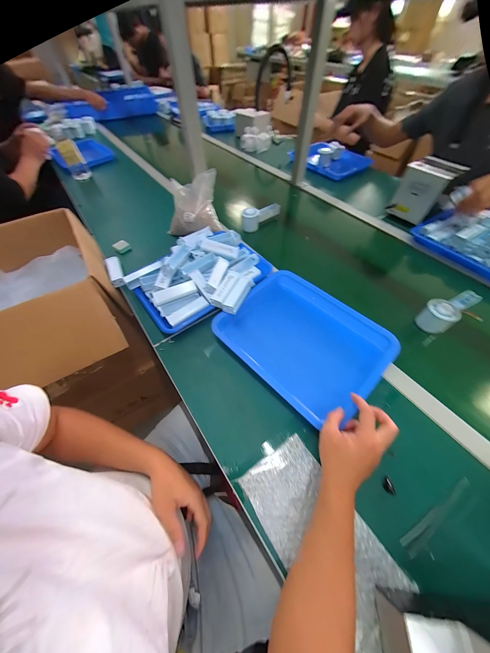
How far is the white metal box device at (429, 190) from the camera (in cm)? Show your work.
Edges: (442, 159), (409, 223)
Real span ≈ 23.4 cm
Apparent span = √((442 − 409)² + (223 − 159)²) = 72 px
Focal length ≈ 220 px
Depth = focal length × real span / apparent span = 220 × 23.4 / 72 = 71.5 cm
